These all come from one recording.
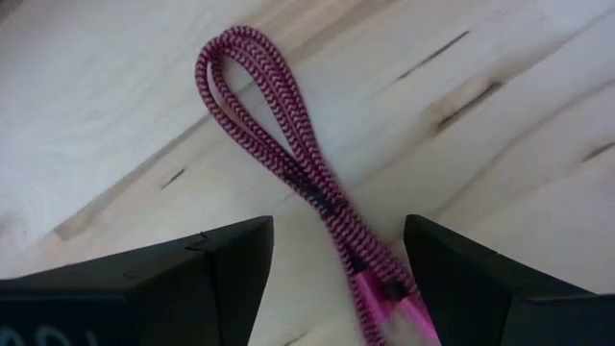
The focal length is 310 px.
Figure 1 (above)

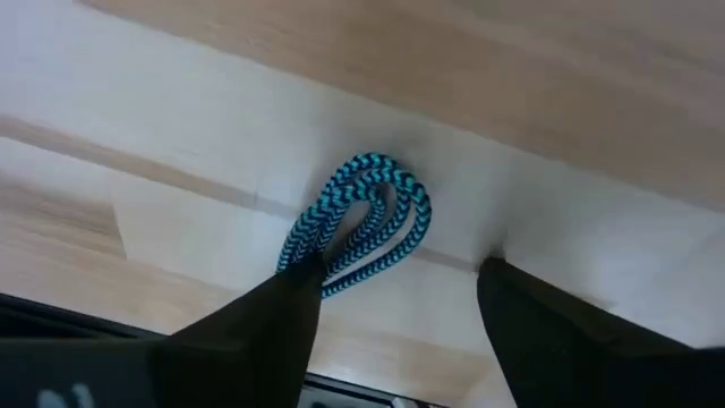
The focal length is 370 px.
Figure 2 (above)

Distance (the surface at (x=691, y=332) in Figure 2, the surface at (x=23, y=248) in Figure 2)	218 mm
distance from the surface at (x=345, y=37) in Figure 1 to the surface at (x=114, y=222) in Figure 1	116 mm
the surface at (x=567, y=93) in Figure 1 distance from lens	98 mm
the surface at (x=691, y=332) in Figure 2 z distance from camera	109 mm
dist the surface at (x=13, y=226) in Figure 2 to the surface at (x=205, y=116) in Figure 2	89 mm
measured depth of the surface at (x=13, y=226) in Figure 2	118 mm
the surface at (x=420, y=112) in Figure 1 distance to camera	106 mm
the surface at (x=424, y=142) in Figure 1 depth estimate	106 mm
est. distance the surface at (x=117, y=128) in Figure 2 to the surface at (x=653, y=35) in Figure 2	114 mm
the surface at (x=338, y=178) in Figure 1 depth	111 mm
